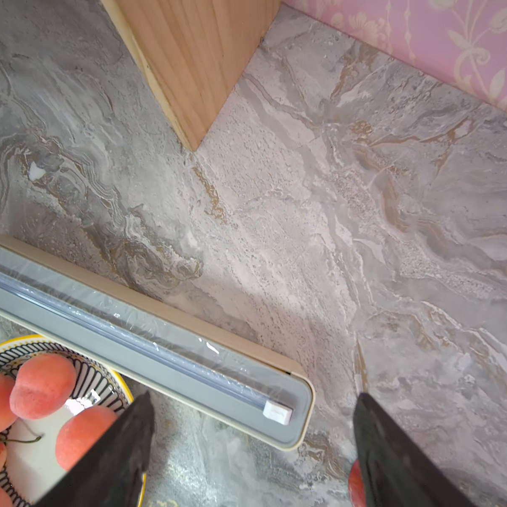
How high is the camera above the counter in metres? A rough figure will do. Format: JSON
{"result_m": 0.30}
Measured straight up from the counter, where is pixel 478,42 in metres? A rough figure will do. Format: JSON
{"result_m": 0.04}
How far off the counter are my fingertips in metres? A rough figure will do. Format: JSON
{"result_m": 0.20}
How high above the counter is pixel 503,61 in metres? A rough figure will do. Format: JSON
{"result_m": 0.04}
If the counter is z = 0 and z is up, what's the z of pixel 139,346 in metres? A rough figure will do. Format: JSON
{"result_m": 0.06}
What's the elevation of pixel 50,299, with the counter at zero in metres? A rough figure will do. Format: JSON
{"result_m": 0.06}
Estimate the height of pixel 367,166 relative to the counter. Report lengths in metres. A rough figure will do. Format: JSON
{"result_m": 0.00}
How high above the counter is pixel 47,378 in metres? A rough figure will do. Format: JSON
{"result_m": 0.04}
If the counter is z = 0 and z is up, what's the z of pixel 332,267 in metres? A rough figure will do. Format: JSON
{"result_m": 0.00}
